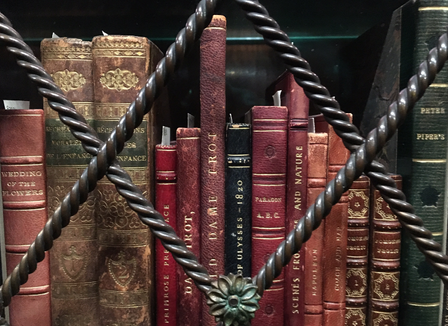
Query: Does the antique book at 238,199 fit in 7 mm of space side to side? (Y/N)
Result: N
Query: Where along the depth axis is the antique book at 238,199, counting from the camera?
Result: 29.6 cm or so.
